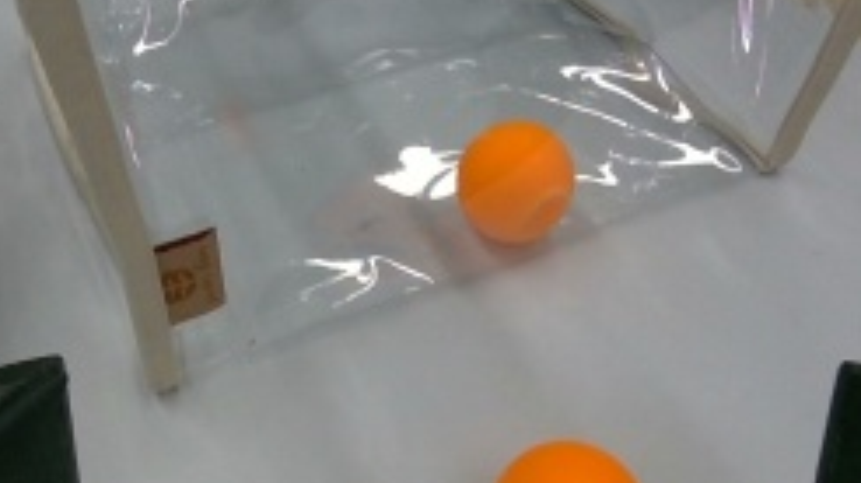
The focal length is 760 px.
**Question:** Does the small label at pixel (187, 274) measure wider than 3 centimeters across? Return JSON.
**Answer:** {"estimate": false}

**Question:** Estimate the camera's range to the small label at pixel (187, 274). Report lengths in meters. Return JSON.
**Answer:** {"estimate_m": 0.206}

